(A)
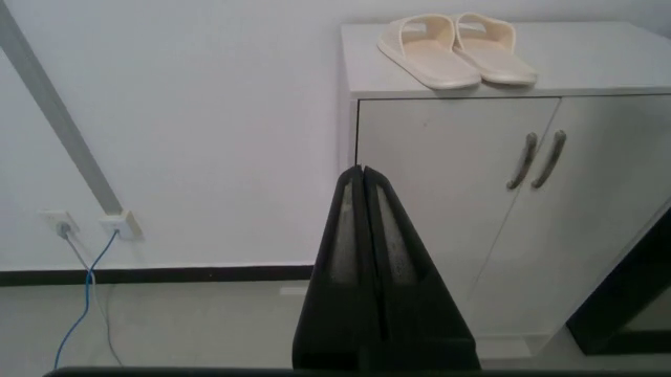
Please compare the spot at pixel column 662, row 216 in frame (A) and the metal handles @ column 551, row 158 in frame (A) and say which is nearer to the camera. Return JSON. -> {"estimate": "metal handles @ column 551, row 158 in frame (A)"}
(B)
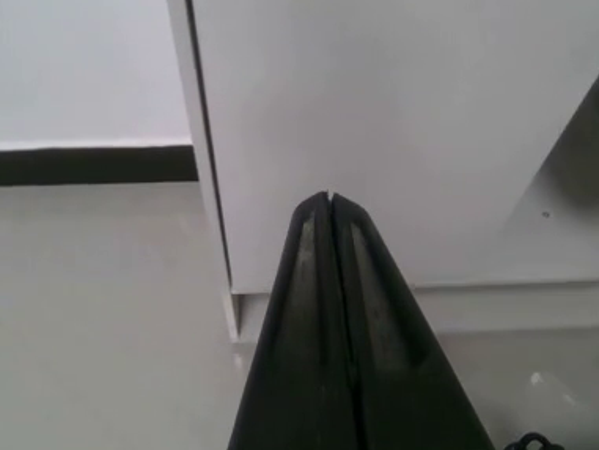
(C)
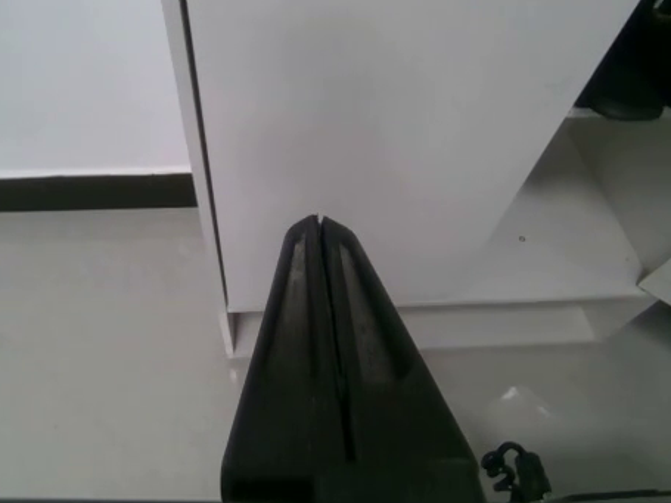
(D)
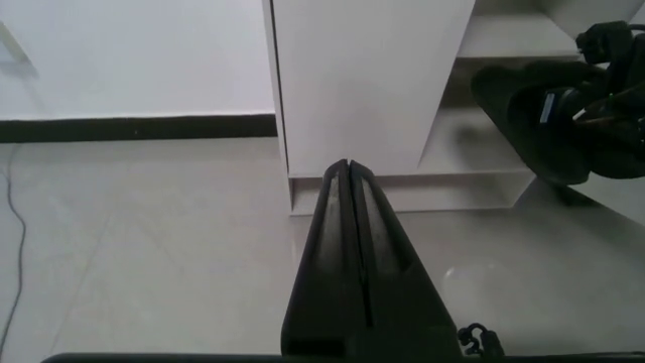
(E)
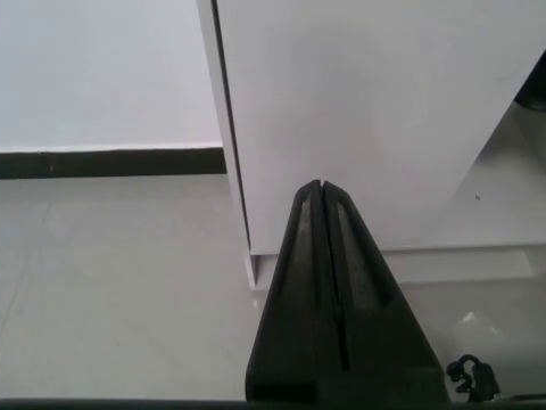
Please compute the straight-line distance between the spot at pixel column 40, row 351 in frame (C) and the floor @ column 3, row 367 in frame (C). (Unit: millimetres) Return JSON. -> {"estimate_mm": 42}
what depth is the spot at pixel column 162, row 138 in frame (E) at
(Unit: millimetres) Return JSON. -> {"estimate_mm": 607}
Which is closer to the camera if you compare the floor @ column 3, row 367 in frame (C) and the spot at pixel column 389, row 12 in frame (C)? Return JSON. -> {"estimate": "spot at pixel column 389, row 12 in frame (C)"}
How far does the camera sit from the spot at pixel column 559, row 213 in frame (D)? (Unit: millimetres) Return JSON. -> {"estimate_mm": 669}
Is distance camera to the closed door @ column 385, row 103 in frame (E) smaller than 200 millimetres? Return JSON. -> {"estimate": false}
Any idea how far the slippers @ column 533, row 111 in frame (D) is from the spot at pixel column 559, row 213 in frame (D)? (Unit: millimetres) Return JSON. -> {"estimate_mm": 436}
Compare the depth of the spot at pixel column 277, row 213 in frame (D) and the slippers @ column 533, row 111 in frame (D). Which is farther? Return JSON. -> {"estimate": "spot at pixel column 277, row 213 in frame (D)"}
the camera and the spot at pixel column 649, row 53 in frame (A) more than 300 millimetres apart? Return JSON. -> {"estimate": true}
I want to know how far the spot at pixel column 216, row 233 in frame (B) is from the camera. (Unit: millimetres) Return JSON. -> {"estimate_mm": 387}
